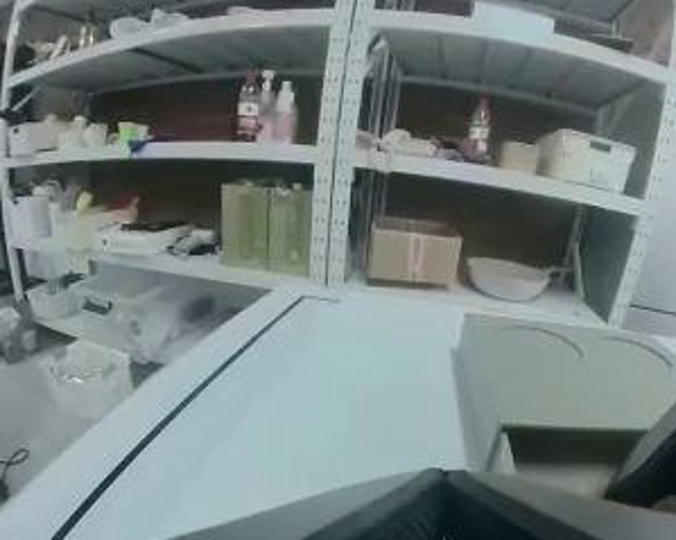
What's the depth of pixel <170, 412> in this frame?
Its depth is about 25.5 cm.

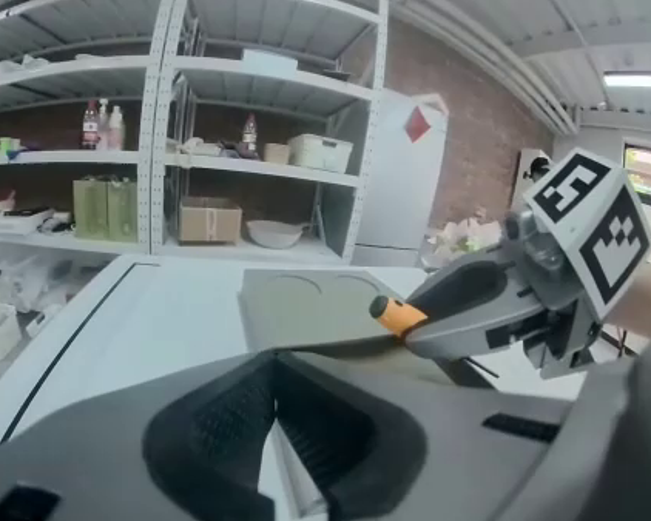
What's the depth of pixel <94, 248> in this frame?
Its depth is about 73.7 cm.

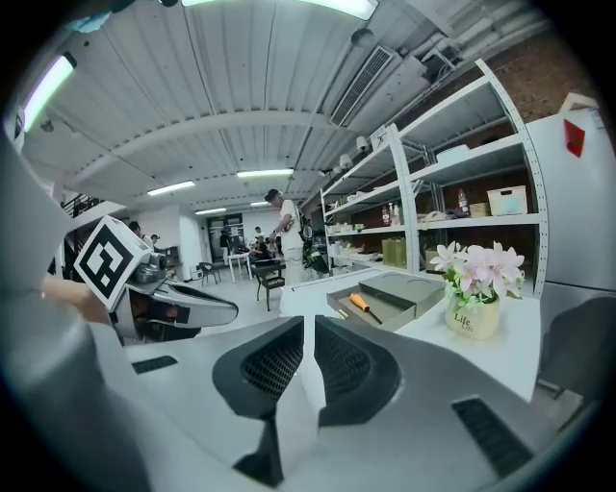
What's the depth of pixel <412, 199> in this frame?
Its depth is about 106.1 cm.

